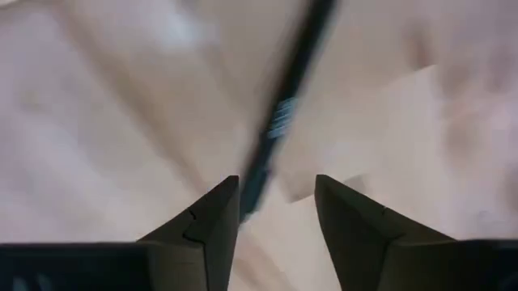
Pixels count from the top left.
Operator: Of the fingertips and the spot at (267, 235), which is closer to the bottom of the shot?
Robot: the spot at (267, 235)
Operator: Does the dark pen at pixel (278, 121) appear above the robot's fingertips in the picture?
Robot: yes
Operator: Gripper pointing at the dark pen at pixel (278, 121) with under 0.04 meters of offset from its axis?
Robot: yes
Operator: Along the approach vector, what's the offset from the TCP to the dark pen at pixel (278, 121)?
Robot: about 0.017 meters
